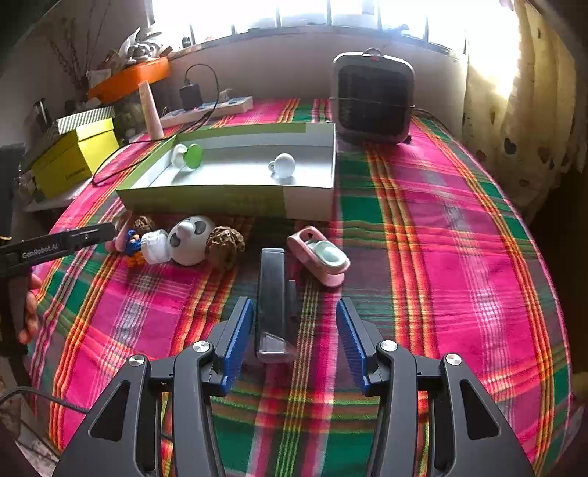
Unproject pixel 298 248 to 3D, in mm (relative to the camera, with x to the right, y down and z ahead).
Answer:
(5, 1, 153)

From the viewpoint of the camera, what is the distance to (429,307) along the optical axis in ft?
0.430

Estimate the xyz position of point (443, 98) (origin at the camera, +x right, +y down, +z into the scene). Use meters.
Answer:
(0.440, -0.429, 0.438)

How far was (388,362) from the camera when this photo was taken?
6.9cm

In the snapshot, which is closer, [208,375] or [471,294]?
[208,375]

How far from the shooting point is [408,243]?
169 mm

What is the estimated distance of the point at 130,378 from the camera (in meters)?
0.051

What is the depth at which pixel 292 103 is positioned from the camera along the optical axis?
46.4 cm

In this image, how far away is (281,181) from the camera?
23.1cm

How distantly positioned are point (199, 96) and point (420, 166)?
52.7 centimetres

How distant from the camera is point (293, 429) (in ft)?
0.300

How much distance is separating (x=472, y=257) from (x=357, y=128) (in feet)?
0.742

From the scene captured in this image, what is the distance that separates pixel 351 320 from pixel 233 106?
1.633 ft

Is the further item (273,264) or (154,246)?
(154,246)

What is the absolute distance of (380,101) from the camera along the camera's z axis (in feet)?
0.779

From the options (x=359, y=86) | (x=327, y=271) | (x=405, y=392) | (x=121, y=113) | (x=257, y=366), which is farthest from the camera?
(x=121, y=113)

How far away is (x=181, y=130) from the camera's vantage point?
1.363 feet

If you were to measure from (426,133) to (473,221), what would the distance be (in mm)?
260

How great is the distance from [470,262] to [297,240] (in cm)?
15.1

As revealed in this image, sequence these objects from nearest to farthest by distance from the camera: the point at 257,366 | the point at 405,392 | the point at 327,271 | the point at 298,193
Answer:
the point at 405,392 < the point at 257,366 < the point at 327,271 < the point at 298,193

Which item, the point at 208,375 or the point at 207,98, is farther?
the point at 207,98

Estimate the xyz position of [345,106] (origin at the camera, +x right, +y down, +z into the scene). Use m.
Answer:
(0.073, -0.192, 0.262)

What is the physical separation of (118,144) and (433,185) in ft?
2.306
